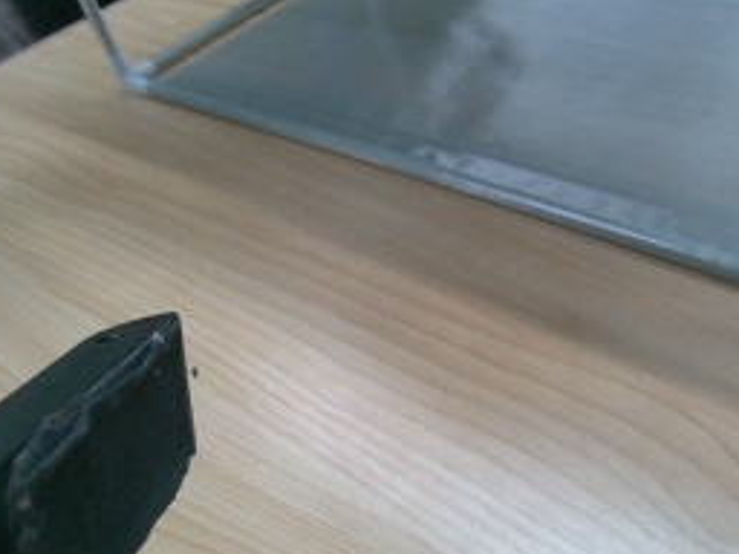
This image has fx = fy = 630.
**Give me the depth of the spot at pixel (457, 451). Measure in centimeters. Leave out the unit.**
21.8

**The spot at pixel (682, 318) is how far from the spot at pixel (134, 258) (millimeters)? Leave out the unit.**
263

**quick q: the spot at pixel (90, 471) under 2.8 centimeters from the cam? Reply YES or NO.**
NO.

